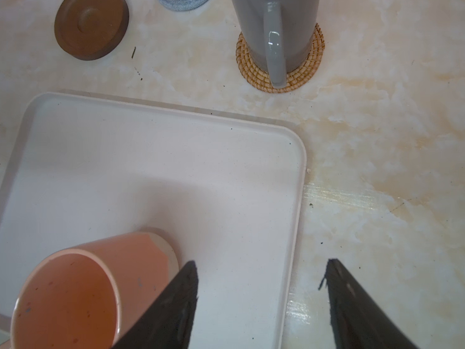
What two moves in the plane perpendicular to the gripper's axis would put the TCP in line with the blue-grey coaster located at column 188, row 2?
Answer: Left 96 mm; up 126 mm.
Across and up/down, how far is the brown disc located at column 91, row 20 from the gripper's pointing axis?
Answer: Left 240 mm; up 106 mm.
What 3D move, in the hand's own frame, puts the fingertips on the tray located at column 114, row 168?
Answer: Left 182 mm; down 52 mm; forward 170 mm.
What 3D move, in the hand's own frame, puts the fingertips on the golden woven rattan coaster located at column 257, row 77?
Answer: Left 1 mm; up 45 mm; forward 208 mm.
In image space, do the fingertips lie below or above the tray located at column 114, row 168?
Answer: Below.
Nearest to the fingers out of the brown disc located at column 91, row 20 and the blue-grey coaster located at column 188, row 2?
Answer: The blue-grey coaster.
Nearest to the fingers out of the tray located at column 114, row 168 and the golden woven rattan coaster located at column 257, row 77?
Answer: The golden woven rattan coaster.
